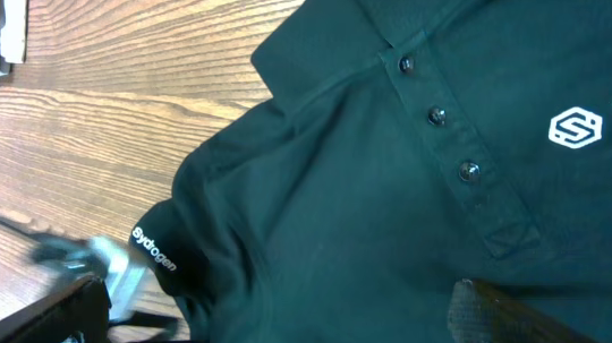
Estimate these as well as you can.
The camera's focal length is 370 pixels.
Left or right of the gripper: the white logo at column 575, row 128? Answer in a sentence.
To bring the tool in line with the white logo at column 575, row 128, nudge it right.
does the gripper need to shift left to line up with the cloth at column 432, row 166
No.
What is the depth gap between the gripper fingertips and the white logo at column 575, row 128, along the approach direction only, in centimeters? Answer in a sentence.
In the pointing direction, the distance still to close between the jaws and the white logo at column 575, row 128 is 10.0 cm.
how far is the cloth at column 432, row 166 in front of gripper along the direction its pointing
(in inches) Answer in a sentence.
The cloth at column 432, row 166 lies ahead of the gripper tips, along the gripper axis, by 4.7 in.
